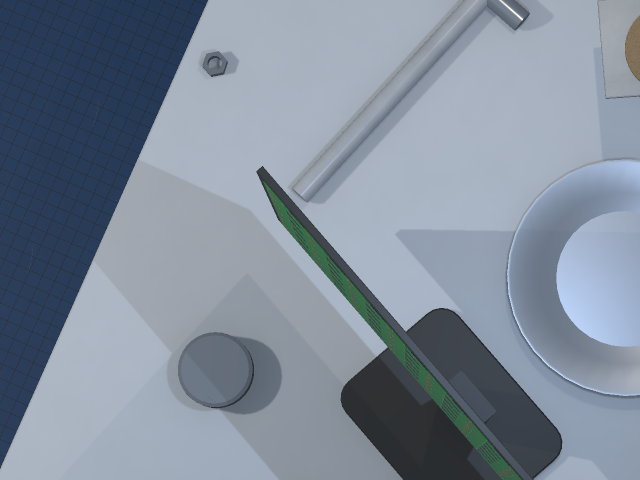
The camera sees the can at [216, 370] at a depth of 2.50 m.
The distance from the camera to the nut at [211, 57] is 2.57 m.
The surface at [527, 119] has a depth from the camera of 2.56 m.
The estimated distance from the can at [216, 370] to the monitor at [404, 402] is 0.22 m.
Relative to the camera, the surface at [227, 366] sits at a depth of 2.50 m.
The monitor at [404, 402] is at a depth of 2.52 m.
